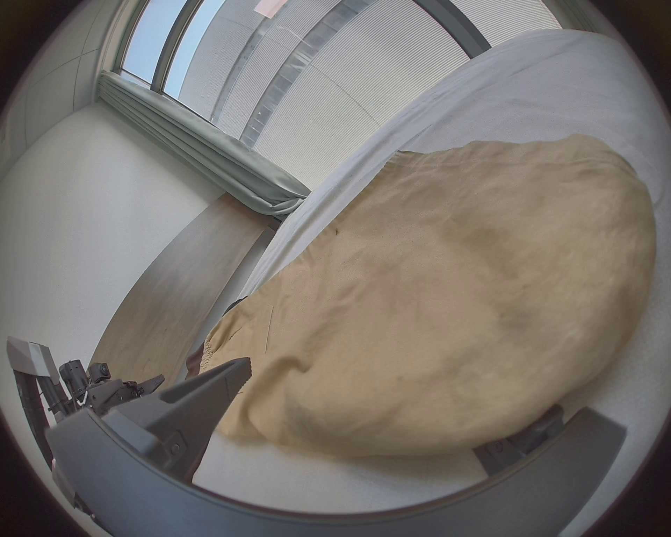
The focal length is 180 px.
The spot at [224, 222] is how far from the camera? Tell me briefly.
The distance from the camera to the spot at [224, 222] is 99.9 centimetres.
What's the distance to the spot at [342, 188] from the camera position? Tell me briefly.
The estimated depth of the spot at [342, 188] from the camera is 40.9 centimetres.
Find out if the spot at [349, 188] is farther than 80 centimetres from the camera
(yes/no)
No
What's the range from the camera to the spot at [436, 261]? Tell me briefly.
The range from the camera to the spot at [436, 261] is 8.4 centimetres.
